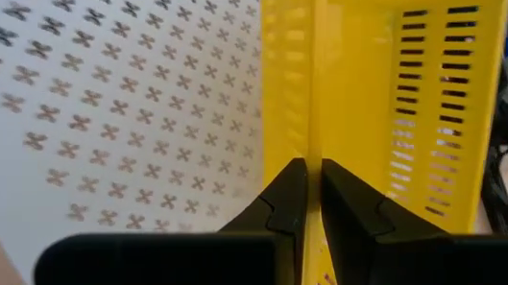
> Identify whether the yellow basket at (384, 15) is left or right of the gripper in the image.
Right!
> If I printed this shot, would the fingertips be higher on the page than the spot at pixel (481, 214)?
Yes.
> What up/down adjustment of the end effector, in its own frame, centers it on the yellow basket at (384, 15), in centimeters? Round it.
The gripper should go 5 centimeters up.
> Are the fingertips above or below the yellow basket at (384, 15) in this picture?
In the picture, the fingertips are below the yellow basket at (384, 15).
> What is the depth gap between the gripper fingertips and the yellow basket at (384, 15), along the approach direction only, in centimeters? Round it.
About 13 centimeters along the axis.
